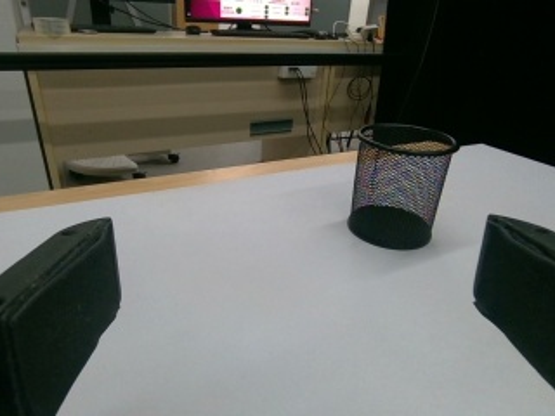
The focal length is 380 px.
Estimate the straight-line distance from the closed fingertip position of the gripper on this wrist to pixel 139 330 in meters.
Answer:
0.179

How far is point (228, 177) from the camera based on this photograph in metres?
0.543

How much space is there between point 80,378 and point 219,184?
0.973ft

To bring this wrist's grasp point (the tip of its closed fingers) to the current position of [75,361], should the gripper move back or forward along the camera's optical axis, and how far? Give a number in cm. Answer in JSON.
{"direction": "back", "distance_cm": 4.4}

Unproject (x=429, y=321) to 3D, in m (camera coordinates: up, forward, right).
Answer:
(-0.081, 0.274, 0.108)

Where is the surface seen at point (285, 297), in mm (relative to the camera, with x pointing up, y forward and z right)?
(-68, 288, 6)

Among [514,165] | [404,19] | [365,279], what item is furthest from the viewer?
[404,19]

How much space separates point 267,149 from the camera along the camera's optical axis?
7.244 ft

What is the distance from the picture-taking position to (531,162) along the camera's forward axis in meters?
0.631

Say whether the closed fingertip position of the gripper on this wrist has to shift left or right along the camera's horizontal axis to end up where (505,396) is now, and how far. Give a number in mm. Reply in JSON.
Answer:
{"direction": "right", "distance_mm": 128}

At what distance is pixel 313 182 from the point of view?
499 millimetres

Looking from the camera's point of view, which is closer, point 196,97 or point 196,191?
point 196,191

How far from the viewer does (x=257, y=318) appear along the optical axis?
265mm

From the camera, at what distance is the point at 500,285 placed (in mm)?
86

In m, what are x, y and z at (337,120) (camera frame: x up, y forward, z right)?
(0.416, 1.807, 0.282)

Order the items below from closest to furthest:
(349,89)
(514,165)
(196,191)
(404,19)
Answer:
(196,191), (514,165), (404,19), (349,89)

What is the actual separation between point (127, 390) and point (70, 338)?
0.164 m

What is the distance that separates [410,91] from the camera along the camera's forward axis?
1534 mm

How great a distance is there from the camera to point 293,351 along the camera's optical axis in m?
0.241

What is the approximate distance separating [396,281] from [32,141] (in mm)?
1301

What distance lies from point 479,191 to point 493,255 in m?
0.469

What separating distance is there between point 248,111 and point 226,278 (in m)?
1.352

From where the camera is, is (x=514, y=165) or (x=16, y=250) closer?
(x=16, y=250)

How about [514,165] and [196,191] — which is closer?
[196,191]

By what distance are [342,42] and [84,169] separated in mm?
1335

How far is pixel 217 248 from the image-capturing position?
0.342 meters

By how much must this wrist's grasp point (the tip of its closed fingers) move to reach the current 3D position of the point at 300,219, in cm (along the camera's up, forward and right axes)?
(-0.4, 29.0, 2.1)
